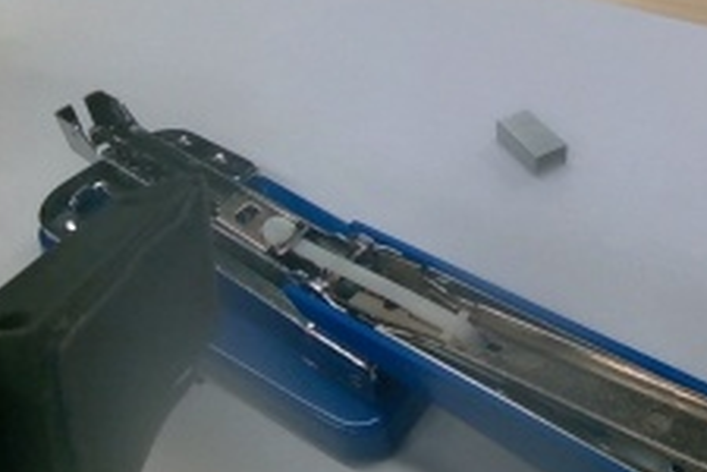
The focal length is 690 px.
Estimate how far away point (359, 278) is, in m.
0.151
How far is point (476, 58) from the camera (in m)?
0.280
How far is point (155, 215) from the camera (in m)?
0.077
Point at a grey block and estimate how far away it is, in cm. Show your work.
Position in the image: (532, 143)
Edge pixels: (505, 119), (558, 164)
Span in the image = √((558 − 505)² + (164 − 119)²) = 70 px
Actual span ≈ 2.4 cm
Distance from the camera = focal length × actual span ÷ span in the image = 690 × 2.4 ÷ 70 = 23.7 cm
